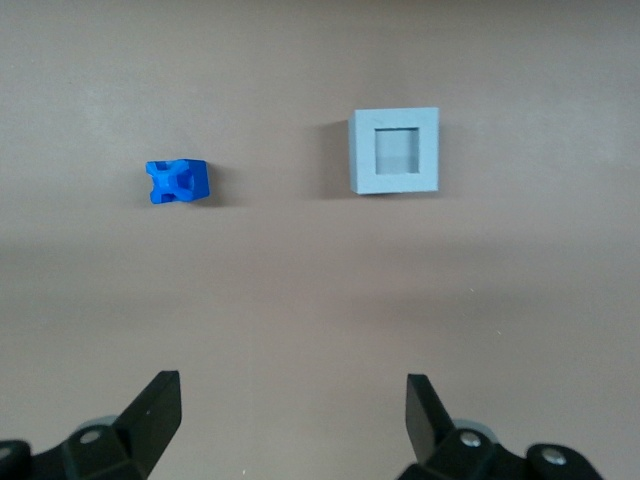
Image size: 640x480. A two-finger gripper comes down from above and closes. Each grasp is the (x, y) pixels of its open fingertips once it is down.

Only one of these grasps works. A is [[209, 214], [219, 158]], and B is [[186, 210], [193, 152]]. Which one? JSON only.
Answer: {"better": "B", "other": "misses"}

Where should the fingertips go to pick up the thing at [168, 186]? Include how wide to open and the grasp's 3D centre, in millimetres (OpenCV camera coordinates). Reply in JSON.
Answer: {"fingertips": [[170, 148], [180, 212]], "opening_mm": 71, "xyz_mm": [-168, -67, 431]}

